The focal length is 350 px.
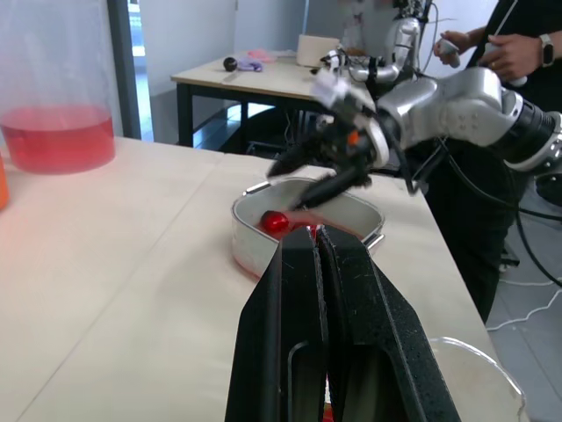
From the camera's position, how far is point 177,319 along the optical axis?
1.085 feet

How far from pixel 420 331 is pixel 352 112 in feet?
0.925

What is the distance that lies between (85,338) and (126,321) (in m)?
0.035

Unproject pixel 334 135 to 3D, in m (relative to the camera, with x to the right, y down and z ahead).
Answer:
(0.051, -0.074, 0.335)

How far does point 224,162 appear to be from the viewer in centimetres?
66.9

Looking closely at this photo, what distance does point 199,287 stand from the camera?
14.55 inches

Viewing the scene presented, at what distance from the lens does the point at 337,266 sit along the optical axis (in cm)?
7.1

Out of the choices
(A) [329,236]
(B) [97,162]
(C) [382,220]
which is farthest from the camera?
(B) [97,162]

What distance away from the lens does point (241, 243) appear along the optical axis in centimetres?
36.3

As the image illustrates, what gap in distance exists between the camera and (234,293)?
36.5 centimetres

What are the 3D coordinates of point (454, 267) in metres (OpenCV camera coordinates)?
(0.216, 0.070, 0.430)

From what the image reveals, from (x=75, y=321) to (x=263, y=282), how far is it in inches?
12.60

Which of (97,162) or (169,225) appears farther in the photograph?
(97,162)

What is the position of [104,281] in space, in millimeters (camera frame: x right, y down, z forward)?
(-188, 74, 364)

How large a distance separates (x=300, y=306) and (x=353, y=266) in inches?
0.61

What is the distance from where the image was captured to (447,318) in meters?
0.362

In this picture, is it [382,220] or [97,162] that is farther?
[97,162]

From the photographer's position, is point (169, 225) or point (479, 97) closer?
point (479, 97)

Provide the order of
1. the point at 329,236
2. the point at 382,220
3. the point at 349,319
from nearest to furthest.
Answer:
the point at 349,319 < the point at 329,236 < the point at 382,220

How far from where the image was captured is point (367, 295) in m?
0.065

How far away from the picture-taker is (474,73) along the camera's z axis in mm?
329

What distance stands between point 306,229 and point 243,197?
0.306 meters

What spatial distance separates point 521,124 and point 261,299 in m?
0.350
